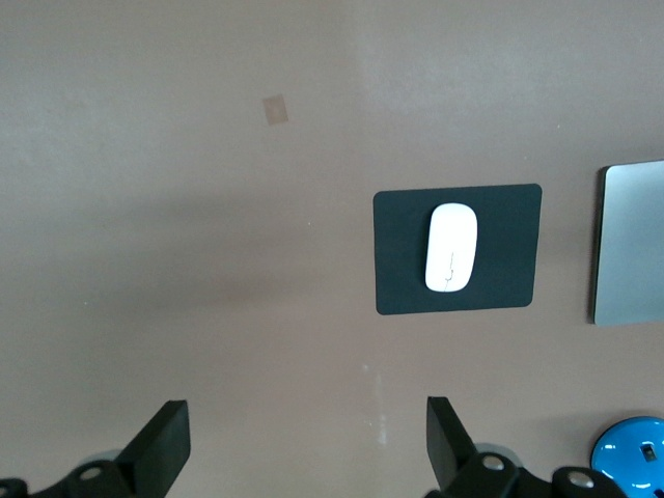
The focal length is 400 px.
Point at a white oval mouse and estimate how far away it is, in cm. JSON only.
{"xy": [452, 230], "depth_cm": 48.3}
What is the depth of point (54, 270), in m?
0.503
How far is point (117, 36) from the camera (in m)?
0.434
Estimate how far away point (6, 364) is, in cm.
53.7
